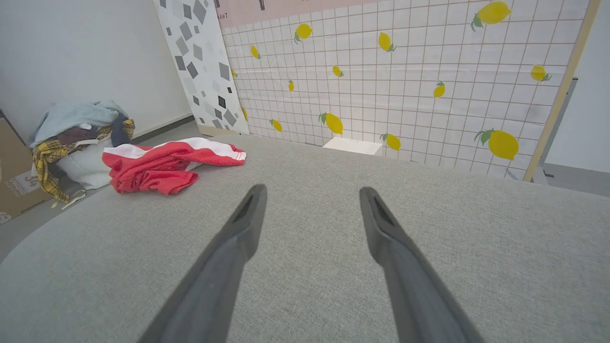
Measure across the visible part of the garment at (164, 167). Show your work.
Real size: about 24.0 cm
Endpoints: (109, 173), (244, 159)
Apparent size = sqrt((244 - 109)^2 + (173 - 159)^2) = 136 px
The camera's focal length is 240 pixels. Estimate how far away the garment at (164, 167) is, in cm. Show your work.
Depth = focal length * real size / apparent size = 240 * 24.0 / 136 = 42.4 cm
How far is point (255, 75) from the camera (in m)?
1.117
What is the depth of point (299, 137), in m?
1.151
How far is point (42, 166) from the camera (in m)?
1.068
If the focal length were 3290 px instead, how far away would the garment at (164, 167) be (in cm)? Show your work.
Depth = focal length * real size / apparent size = 3290 * 24.0 / 136 = 580.6 cm
